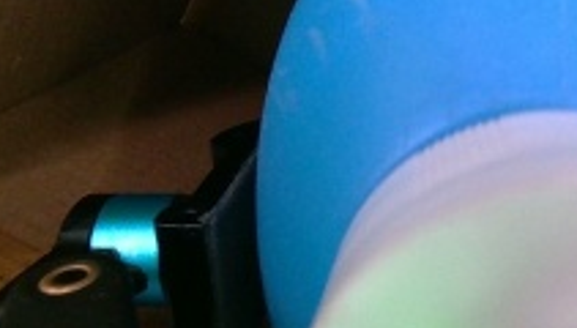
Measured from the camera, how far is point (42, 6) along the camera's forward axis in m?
0.115

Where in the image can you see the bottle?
(537, 132)

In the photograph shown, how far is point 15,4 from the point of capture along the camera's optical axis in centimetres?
10.5

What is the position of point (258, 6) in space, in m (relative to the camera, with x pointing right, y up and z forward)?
(-0.010, 0.056, 0.215)

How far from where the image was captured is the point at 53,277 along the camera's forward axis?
8.8 cm

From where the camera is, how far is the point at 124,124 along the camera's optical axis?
14.1 centimetres

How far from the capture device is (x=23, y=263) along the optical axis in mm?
93

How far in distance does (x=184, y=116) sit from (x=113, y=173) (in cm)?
3.8

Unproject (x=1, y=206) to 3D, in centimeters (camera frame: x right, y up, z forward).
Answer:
(-4.3, -0.6, 10.1)

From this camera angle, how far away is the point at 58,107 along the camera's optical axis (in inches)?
5.27

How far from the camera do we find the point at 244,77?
0.203 meters

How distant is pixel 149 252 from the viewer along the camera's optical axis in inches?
3.75

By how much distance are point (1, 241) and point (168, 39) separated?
111 millimetres

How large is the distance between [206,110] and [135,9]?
0.103 ft
